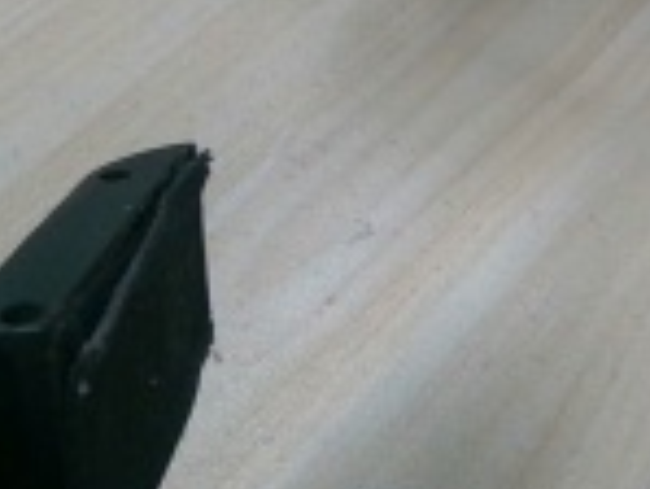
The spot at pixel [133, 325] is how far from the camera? 8.1 cm
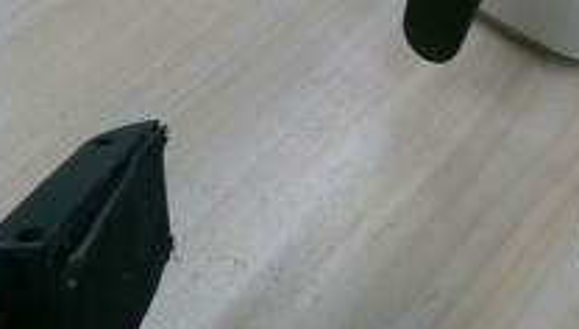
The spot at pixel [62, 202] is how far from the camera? 7.6 cm
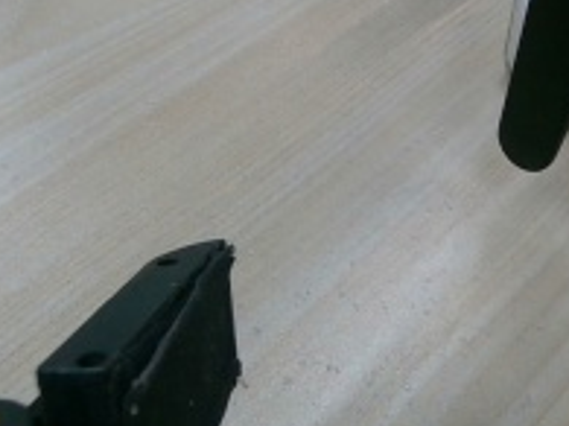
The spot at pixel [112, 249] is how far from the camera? 16.7 cm
